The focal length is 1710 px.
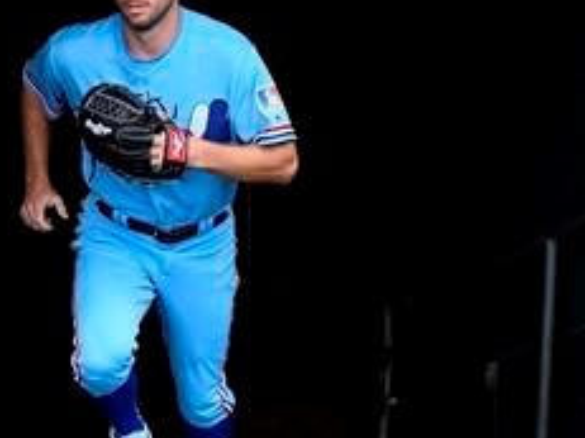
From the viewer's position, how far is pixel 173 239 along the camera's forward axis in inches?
187

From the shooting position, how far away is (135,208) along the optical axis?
4731 millimetres

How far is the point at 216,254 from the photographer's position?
480 centimetres

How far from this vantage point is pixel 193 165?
444cm

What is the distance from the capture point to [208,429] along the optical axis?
495cm

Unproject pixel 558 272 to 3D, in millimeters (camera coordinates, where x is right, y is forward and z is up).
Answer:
(1019, 6772, -204)

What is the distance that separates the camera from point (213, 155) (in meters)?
4.46

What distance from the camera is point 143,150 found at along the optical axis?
14.4ft

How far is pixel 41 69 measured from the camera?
4.78 meters

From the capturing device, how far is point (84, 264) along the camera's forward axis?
15.8ft
